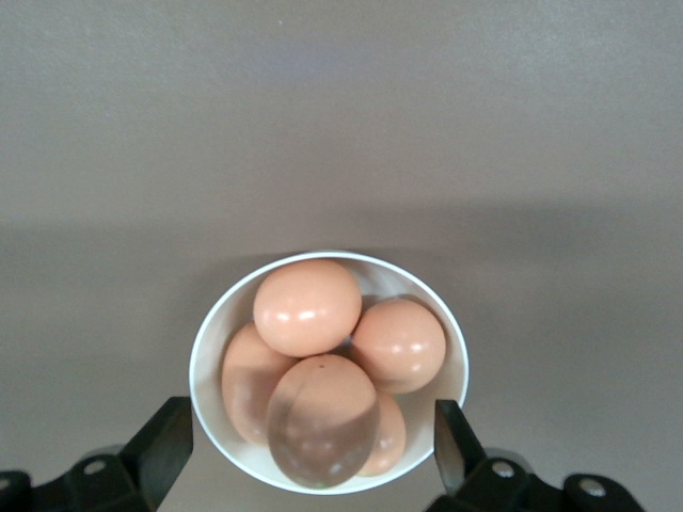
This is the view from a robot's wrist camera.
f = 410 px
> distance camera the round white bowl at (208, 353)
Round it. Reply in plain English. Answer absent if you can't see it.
In this image, the depth of the round white bowl at (208, 353) is roughly 0.18 meters.
